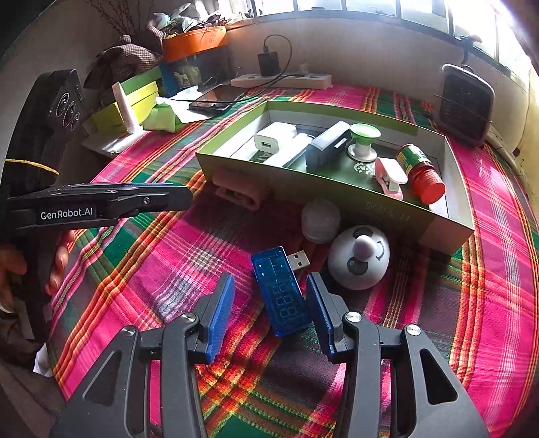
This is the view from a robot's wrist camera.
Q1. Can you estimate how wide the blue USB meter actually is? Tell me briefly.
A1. It's about 2.1 centimeters across.

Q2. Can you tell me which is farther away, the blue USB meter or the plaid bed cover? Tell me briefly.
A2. Farther: the plaid bed cover

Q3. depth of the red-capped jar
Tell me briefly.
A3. The depth is 13.3 centimeters.

